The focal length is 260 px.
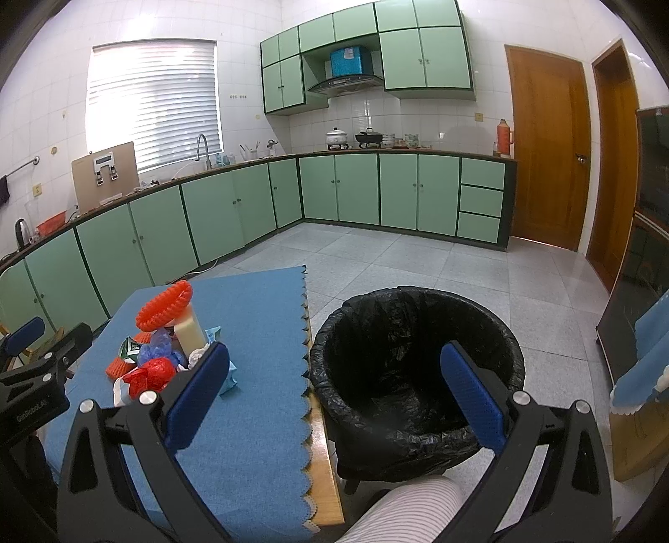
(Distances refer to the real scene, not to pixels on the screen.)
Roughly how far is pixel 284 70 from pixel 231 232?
1.921 meters

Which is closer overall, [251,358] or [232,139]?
[251,358]

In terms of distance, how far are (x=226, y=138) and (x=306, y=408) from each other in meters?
2.743

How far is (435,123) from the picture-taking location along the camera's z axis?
205.6 centimetres

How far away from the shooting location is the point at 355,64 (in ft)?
6.244

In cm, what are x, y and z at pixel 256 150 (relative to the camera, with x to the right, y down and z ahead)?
(-90.0, -138.4, 256.9)

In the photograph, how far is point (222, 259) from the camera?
2069 mm

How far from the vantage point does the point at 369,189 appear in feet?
7.360

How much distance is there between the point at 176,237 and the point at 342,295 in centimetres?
128.8

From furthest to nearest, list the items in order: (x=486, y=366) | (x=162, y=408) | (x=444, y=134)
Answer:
(x=444, y=134) > (x=486, y=366) > (x=162, y=408)

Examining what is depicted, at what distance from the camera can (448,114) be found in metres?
1.942

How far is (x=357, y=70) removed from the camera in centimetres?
193.2

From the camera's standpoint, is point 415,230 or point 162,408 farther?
point 415,230

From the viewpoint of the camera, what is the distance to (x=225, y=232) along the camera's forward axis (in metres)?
1.978

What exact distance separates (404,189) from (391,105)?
101.5cm

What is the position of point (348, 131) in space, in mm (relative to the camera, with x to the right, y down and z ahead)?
(143, -1585, 2559)

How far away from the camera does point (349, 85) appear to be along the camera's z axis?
6.641 ft
